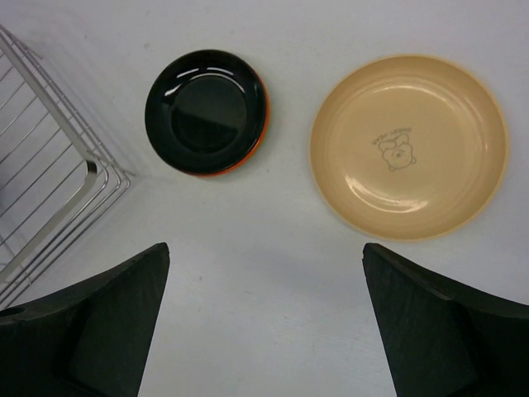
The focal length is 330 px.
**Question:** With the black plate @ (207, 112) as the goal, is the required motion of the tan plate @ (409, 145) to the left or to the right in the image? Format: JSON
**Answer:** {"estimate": "left"}

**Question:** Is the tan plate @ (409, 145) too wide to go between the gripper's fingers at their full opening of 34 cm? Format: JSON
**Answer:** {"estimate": false}

